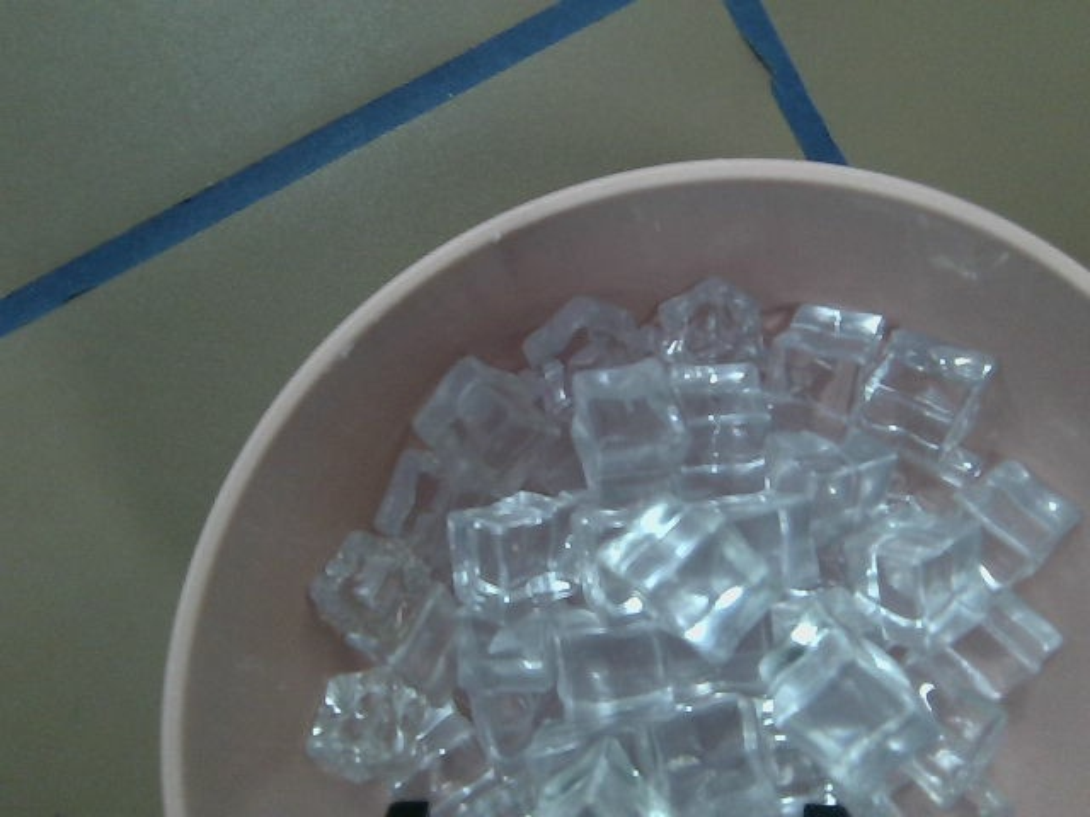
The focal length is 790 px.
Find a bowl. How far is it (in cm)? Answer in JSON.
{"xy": [796, 230], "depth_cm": 15.4}
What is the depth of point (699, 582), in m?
0.145
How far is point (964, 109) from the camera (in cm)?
23.6
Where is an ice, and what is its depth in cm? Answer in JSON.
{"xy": [1024, 518], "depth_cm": 18.0}
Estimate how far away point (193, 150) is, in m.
0.228
